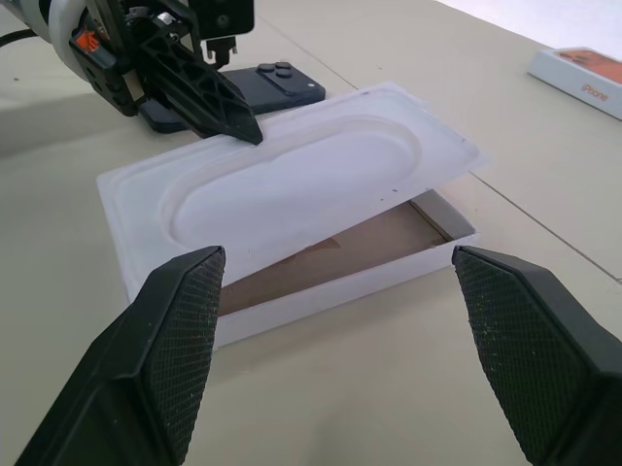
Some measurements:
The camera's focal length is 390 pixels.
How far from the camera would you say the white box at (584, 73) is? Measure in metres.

approximately 0.413 m

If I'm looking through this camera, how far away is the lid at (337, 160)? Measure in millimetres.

approximately 197 mm

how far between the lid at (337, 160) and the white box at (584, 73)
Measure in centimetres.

approximately 38.4 cm

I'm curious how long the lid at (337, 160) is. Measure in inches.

approximately 7.1 in

